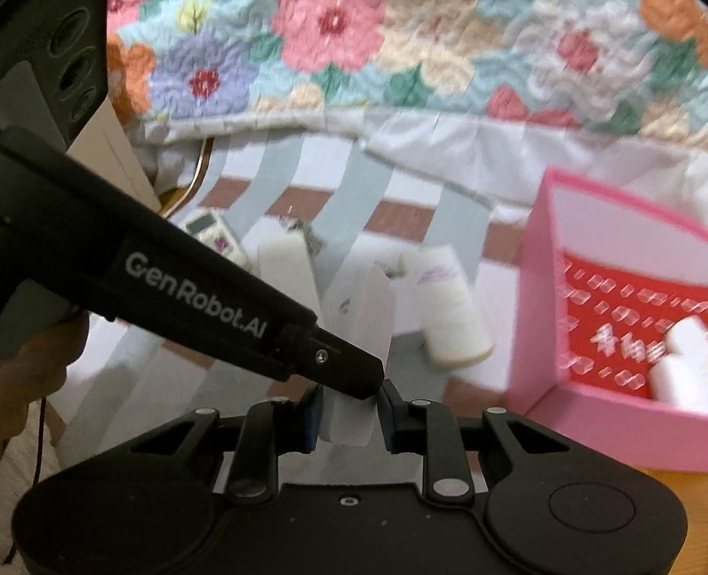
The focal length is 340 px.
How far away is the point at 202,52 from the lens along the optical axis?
361 mm

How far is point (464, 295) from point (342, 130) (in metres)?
0.283

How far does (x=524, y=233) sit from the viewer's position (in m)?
0.326

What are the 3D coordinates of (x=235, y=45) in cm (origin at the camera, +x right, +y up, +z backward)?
(-16.0, 33.9, -36.8)

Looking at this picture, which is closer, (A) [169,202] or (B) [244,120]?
(B) [244,120]

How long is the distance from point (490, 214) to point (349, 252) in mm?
175

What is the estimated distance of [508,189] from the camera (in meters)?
0.358

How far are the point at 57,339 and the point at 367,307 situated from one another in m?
0.115

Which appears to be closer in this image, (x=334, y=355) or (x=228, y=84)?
(x=334, y=355)

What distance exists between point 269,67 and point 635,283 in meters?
0.516

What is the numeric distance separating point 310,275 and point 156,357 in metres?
0.178

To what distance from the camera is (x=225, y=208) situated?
0.449 meters

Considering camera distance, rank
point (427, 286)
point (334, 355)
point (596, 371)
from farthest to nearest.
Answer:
1. point (427, 286)
2. point (596, 371)
3. point (334, 355)

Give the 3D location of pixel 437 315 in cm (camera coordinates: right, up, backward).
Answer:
(6.9, -2.3, -27.9)

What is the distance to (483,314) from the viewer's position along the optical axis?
0.963ft

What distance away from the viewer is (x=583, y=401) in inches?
5.45

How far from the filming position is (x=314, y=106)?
41.0cm

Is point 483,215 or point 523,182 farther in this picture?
point 483,215

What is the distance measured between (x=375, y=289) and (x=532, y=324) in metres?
0.140

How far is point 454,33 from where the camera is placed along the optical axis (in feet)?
0.934

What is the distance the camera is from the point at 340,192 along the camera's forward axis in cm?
43.3

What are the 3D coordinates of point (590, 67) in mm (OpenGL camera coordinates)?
(218, 208, -211)

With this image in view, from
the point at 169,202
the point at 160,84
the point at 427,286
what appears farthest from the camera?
the point at 169,202
